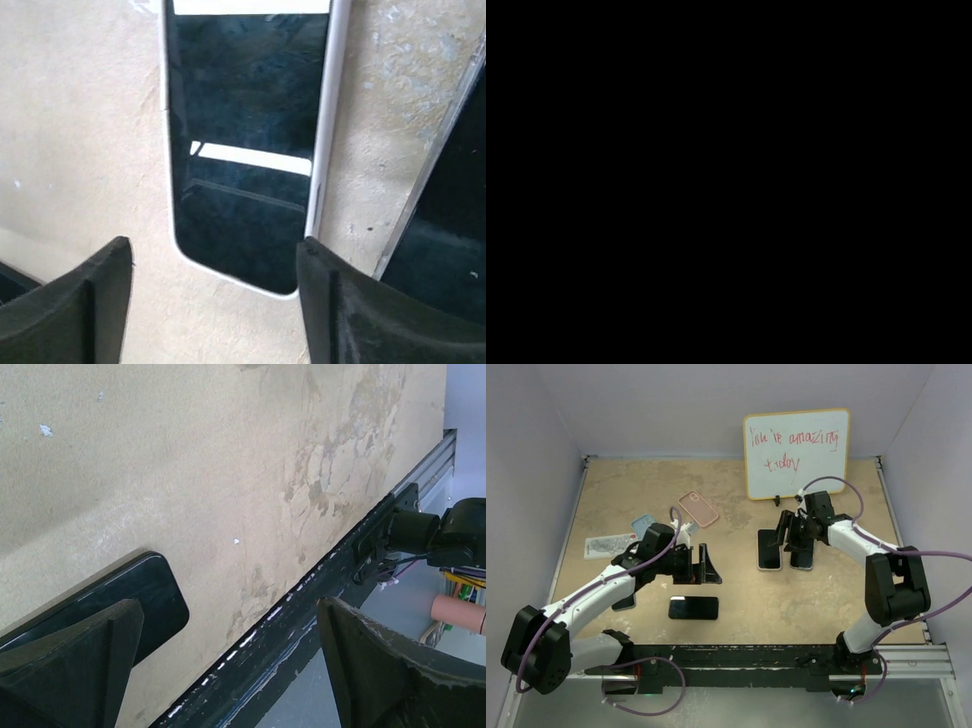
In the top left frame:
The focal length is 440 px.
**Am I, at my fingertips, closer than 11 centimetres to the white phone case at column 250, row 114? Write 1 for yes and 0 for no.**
1

